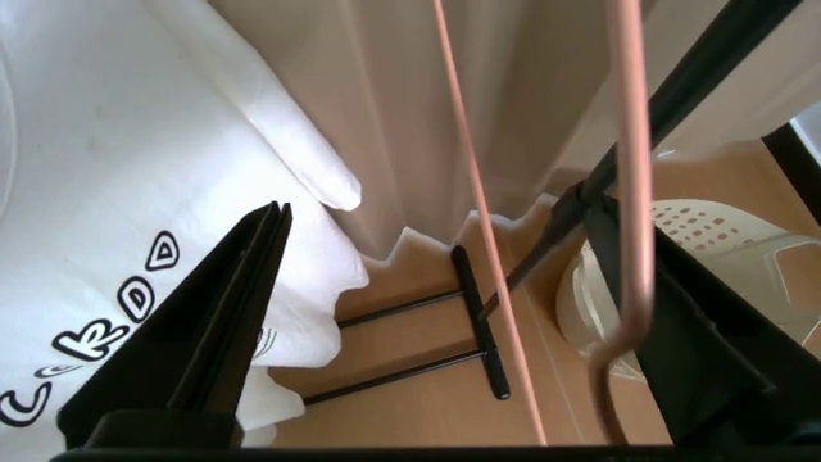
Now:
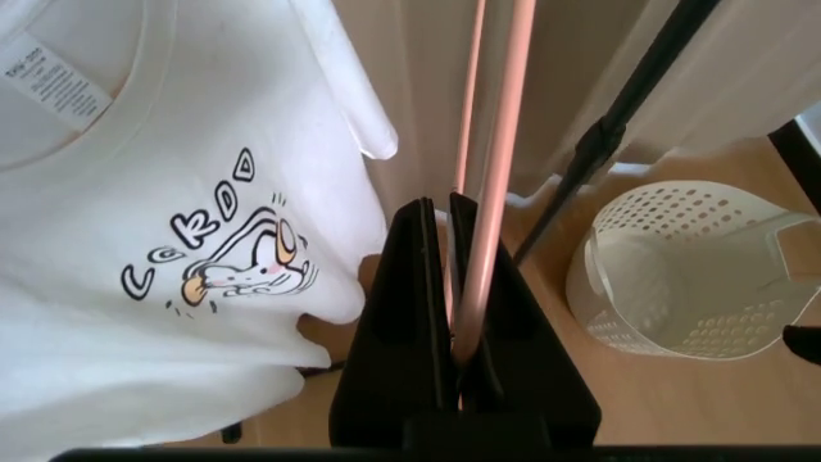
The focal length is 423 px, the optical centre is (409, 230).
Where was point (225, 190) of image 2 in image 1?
[134, 288]
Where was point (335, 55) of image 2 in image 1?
[270, 112]
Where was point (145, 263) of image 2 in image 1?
[34, 381]
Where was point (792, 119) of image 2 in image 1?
[786, 123]
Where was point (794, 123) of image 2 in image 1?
[789, 127]
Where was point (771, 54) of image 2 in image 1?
[769, 65]
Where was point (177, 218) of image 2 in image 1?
[63, 337]
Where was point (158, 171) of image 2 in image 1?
[23, 294]
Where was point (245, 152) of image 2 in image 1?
[163, 235]
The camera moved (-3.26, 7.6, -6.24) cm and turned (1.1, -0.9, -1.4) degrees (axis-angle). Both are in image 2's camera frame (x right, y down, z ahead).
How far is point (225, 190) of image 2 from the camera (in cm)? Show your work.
Same point in image 1: (134, 288)
Lens distortion: small
Corrected for the turn = (134, 288) rotated by (-1.1, 0.9, 1.4) degrees = (141, 289)
Disparity in y = 289 - 190 = 99 px
Pixels from centre = 289 - 230 = 59 px
Depth = (focal length × move down - pixels from centre × move ahead) / disparity = (423 × 7.6 - 59 × (-6.24)) / 99 = (3214.8 - (-368.16)) / 99 = 3582.96 / 99 = 36.2 cm
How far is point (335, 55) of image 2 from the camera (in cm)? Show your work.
Same point in image 1: (270, 112)
Lens distortion: small
Corrected for the turn = (270, 112) rotated by (-1.1, 0.9, 1.4) degrees = (281, 118)
Disparity in y = 118 - 55 = 63 px
Pixels from centre = 118 - 230 = -112 px
Depth = (focal length × move down - pixels from centre × move ahead) / disparity = (423 × 7.6 - (-112) × (-6.24)) / 63 = (3214.8 - 698.88) / 63 = 2515.92 / 63 = 39.9 cm
